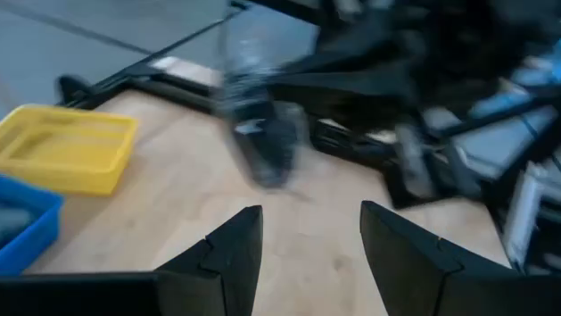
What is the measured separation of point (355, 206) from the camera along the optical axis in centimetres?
45.2

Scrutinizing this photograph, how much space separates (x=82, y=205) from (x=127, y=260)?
0.340 feet

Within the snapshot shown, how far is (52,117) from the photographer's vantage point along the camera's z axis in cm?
41.1

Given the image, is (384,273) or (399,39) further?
(399,39)

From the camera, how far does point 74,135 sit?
429 millimetres

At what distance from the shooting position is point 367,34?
0.170 meters

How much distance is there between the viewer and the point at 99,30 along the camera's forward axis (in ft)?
9.004

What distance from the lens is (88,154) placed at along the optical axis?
1.375 ft

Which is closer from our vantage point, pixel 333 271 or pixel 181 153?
pixel 333 271

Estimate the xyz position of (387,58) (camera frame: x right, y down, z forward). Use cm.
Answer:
(6.6, -6.1, 17.6)

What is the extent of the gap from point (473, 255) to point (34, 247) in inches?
14.77

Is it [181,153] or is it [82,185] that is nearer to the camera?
[82,185]

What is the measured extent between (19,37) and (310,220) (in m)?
3.125

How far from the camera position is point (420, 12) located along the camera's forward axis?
6.80 inches

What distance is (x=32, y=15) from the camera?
107.42 inches

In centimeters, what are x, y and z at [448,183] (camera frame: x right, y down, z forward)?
(9.8, 1.5, 16.6)

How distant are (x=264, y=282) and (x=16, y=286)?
0.322 metres
